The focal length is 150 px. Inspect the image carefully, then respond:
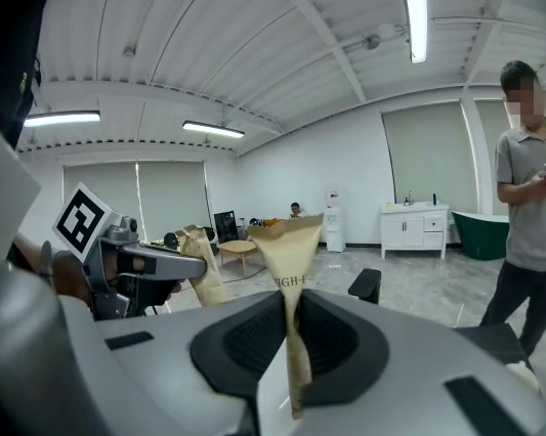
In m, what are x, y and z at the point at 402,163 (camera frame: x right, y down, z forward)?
(2.175, -0.951, 2.016)

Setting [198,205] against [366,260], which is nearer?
[366,260]

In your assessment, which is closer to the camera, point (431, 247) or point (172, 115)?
point (431, 247)

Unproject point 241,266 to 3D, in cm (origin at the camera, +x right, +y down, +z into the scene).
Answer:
(-61.5, 92.5, 289.2)

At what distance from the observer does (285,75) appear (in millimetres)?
1695

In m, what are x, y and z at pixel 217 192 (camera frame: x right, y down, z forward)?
(-1.602, -0.716, 4.383)

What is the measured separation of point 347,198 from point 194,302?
3.05 meters

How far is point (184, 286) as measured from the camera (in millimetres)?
2338

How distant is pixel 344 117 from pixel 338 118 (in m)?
0.13

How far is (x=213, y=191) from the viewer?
4.30 m

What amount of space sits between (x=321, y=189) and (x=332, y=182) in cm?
28.5

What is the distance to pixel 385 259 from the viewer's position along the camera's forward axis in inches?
77.01

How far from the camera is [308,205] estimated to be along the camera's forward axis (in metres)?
3.31

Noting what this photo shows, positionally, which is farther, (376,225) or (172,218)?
(172,218)

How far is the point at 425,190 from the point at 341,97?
2.24 meters

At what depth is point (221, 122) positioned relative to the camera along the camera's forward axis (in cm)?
276.9

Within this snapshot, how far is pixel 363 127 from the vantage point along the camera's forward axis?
2.30 meters

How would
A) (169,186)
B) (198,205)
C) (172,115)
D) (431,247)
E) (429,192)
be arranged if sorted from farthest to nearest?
(198,205) > (169,186) > (172,115) > (429,192) > (431,247)

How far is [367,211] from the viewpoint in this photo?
2.52m

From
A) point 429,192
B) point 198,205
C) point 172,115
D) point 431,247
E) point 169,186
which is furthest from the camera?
point 198,205

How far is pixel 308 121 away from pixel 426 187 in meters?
2.57

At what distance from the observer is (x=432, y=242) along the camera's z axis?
1490 millimetres

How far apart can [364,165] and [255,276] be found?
270.7 cm
